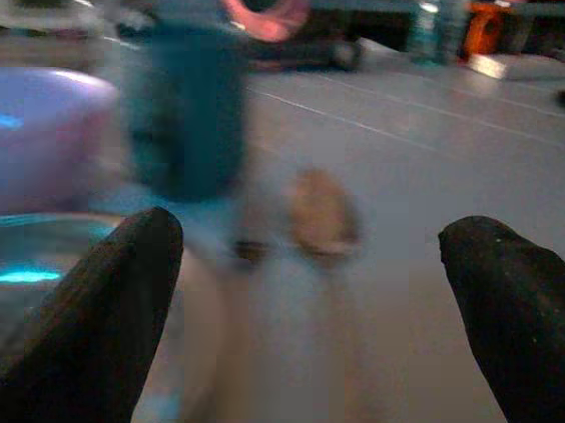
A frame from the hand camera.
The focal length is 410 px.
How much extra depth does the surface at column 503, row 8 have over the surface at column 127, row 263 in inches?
About 20.2 inches.
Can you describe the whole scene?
This is a blurry close view across a grey surface with faint lines on it, with two dark gripper fingers at the lower left and right. Rounded containers and a dark teal cup-like object stand on the left, and a brownish long-handled utensil lies near the middle. Other items, including pink and orange ones, are out of focus along the back.
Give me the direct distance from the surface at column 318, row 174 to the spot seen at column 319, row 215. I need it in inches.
About 1.5 inches.
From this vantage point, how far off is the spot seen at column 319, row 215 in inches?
About 8.0 inches.
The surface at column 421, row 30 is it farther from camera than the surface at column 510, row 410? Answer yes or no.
Yes.
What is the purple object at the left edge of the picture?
It looks like a rounded purple bowl or similar container.
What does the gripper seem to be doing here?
It seems to be reaching toward a long-handled utensil lying on the surface, with its jaws open.
